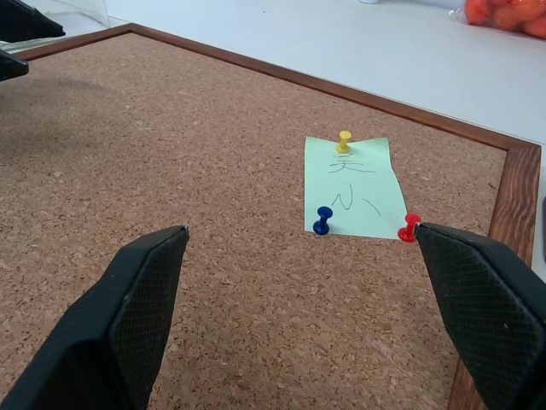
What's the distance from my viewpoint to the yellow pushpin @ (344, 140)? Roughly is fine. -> The range from the camera to the yellow pushpin @ (344, 140) is 19 centimeters.
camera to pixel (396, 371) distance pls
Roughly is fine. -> Pixel (396, 371) is at a depth of 12 centimeters.
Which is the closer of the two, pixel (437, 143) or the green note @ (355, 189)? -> Of pixel (437, 143) and the green note @ (355, 189), the one in front from the camera's view is the green note @ (355, 189).
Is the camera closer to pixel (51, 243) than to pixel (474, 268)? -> No
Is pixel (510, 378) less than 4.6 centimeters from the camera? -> No
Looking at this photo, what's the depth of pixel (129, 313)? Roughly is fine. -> The distance between the camera and pixel (129, 313) comes out to 6 centimeters.
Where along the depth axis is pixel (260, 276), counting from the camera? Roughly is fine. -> The distance between the camera and pixel (260, 276) comes out to 14 centimeters.
